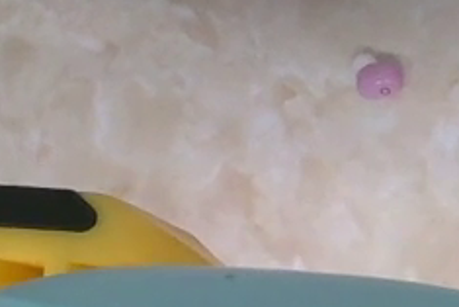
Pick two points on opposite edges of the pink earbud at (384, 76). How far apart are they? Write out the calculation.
Physical span: about 2.2 cm
Edges: (356, 76), (405, 76)
Span in the image = 405 - 356 = 49 px
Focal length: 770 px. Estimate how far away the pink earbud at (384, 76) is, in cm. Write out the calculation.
Depth = focal length * physical span / span in the image = 770 * 2.2 / 49 = 34.6 cm
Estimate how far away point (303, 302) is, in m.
0.084
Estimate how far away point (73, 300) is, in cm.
7.9
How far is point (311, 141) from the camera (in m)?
0.379
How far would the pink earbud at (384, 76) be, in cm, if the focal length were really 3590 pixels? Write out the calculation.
Depth = focal length * physical span / span in the image = 3590 * 2.2 / 49 = 161.2 cm
